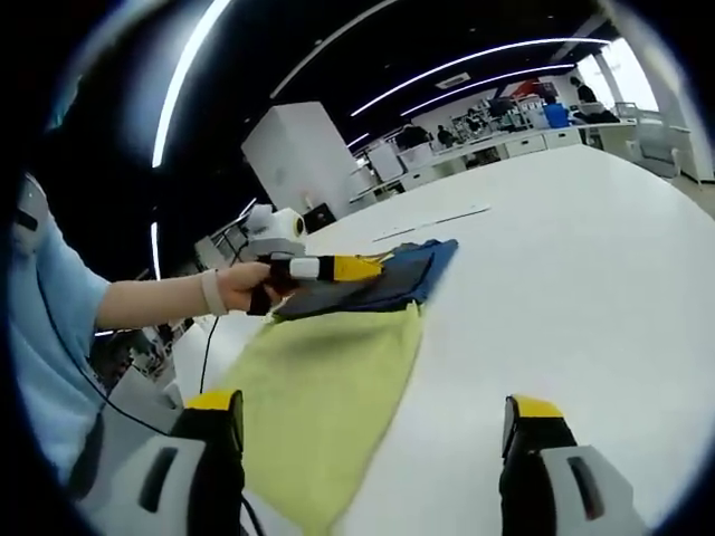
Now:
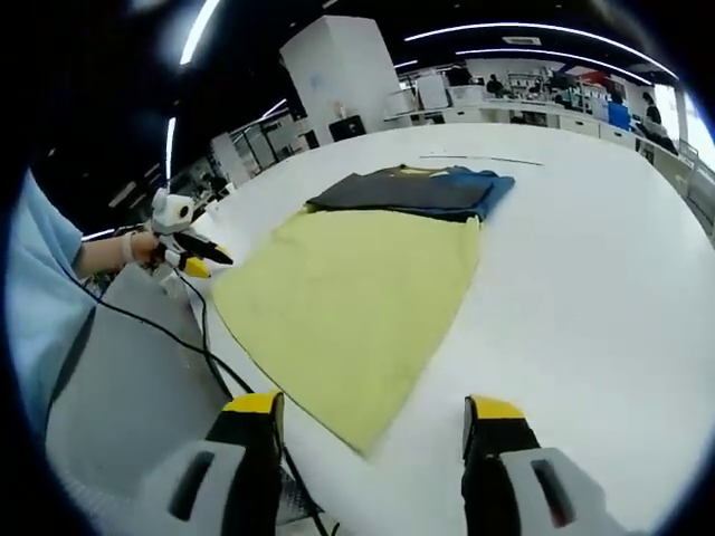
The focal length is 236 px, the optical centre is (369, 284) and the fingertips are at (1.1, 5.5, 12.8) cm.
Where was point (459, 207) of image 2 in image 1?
[400, 293]
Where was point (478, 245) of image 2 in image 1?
[419, 328]
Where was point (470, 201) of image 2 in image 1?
[411, 283]
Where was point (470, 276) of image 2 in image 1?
[411, 364]
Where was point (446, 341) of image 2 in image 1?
[390, 431]
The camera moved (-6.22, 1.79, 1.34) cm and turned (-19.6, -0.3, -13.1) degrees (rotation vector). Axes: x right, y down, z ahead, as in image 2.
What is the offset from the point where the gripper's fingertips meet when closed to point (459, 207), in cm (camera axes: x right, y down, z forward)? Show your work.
Same point in image 1: (400, 293)
Lens distortion: too large to triangulate
Estimated depth ≈ 25.7 cm
Right of the camera ≈ 10.8 cm
Down from the camera ≈ -9.3 cm
From the fingertips = (right, down, depth) − fingertips = (10.8, -9.3, 25.7) − (1.1, 5.5, 12.8) = (9.7, -14.8, 12.9) cm
Between the fingers? no
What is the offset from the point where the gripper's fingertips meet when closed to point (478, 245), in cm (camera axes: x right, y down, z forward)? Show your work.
Same point in image 1: (419, 328)
Lens distortion: too large to triangulate
Estimated depth ≈ 21.4 cm
Right of the camera ≈ 10.9 cm
Down from the camera ≈ -3.9 cm
From the fingertips = (right, down, depth) − fingertips = (10.9, -3.9, 21.4) − (1.1, 5.5, 12.8) = (9.8, -9.4, 8.6) cm
Between the fingers? no
